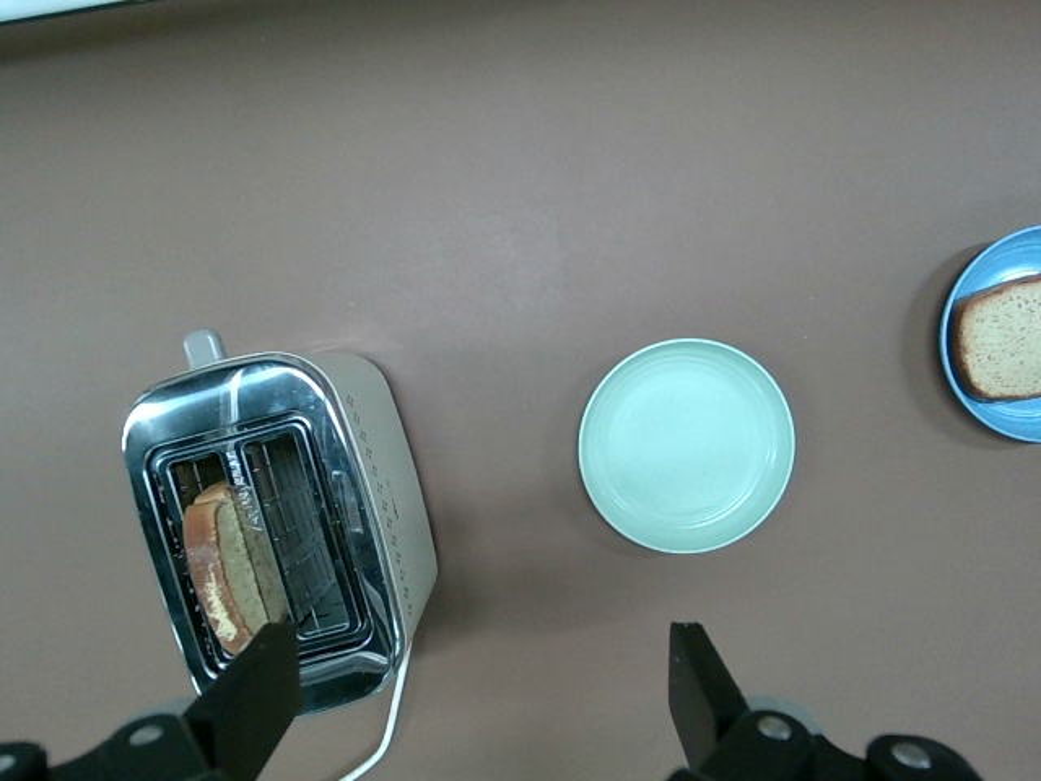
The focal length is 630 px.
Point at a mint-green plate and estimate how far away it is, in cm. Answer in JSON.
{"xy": [688, 431], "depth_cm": 59.0}
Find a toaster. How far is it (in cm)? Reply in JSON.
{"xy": [301, 431], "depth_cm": 41.4}
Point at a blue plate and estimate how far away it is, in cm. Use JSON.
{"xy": [1014, 259], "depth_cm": 57.5}
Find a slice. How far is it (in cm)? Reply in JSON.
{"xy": [233, 568], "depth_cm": 38.8}
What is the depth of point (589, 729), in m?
0.618
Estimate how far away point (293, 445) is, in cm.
44.9
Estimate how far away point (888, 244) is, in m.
0.581
